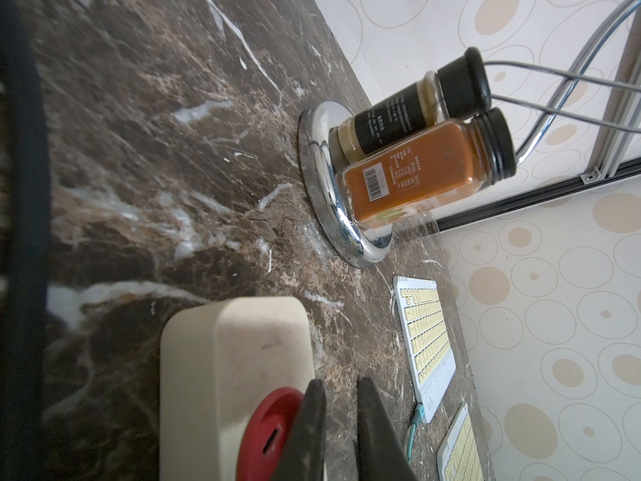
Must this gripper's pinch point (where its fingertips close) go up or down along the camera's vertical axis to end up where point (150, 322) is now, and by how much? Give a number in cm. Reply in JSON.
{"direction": "up", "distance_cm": 2.5}

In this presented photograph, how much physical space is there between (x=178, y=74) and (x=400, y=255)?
31.8 centimetres

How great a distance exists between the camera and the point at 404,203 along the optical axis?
0.177 m

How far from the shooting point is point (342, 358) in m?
0.184

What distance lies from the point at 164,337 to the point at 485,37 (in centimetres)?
55.8

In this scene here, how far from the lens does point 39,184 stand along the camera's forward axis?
0.077m

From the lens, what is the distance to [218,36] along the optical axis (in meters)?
0.161

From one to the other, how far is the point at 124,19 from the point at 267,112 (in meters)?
0.083

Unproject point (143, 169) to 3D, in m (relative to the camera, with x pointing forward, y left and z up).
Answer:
(0.105, 0.066, 0.025)

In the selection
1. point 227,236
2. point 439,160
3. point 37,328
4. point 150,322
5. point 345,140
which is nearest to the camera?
point 37,328

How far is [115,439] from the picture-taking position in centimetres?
7.9

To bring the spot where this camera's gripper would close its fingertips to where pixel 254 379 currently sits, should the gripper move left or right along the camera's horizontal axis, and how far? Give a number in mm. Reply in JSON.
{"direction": "left", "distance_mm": 27}

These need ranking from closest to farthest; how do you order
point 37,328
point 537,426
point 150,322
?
point 37,328, point 150,322, point 537,426

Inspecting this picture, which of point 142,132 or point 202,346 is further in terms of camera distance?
point 142,132

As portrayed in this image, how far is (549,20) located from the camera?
38.9 cm

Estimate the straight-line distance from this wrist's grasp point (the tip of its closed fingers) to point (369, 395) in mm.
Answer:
17

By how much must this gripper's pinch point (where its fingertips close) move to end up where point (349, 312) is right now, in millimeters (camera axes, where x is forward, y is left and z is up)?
(113, -16, -2)

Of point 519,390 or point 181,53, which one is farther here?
point 519,390

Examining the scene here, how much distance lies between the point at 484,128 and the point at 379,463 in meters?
0.166

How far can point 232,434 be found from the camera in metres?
0.077

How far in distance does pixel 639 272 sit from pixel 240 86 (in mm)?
921

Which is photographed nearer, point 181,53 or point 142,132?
point 142,132

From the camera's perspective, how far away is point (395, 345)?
0.890 feet

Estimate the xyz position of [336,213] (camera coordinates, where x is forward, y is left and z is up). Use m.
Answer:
(0.197, -0.013, 0.018)

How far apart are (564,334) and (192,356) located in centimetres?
86.7

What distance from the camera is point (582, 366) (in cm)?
59.3

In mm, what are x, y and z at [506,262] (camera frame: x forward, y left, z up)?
(751, -545, -61)
